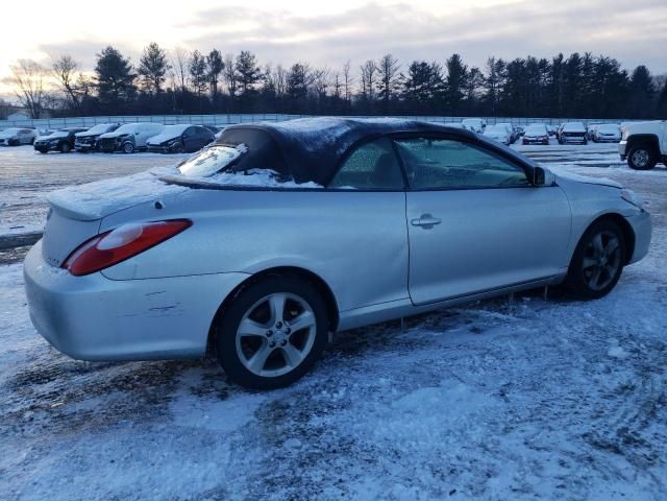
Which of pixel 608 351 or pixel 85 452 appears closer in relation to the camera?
pixel 85 452

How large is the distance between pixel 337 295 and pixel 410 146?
3.82 ft

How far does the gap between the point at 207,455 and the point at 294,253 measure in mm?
1105

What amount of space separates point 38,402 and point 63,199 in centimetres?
115

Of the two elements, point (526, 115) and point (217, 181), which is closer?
point (217, 181)

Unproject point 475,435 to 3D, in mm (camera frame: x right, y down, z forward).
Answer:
(688, 894, 2666)

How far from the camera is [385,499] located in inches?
88.6

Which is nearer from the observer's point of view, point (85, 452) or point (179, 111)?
point (85, 452)

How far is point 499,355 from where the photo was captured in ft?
11.6

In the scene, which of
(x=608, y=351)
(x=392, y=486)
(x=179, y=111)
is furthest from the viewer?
(x=179, y=111)

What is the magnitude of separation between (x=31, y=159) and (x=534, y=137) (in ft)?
85.6

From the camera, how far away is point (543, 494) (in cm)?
226

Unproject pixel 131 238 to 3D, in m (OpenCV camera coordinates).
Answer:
(-1.00, -0.06, 2.72)

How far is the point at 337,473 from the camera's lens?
243 cm

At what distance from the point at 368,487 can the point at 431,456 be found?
14.3 inches

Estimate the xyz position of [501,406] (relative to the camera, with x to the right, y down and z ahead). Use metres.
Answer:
(0.89, 0.83, 2.92)

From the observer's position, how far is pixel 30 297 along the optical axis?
9.78 ft

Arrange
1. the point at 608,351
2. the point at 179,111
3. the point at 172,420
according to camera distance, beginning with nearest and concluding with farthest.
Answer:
the point at 172,420 → the point at 608,351 → the point at 179,111

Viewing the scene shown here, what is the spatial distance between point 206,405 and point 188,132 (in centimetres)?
2421

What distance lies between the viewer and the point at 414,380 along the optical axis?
324cm

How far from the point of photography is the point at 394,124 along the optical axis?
3732 mm

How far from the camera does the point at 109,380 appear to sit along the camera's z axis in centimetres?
334

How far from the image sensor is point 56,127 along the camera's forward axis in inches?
2047
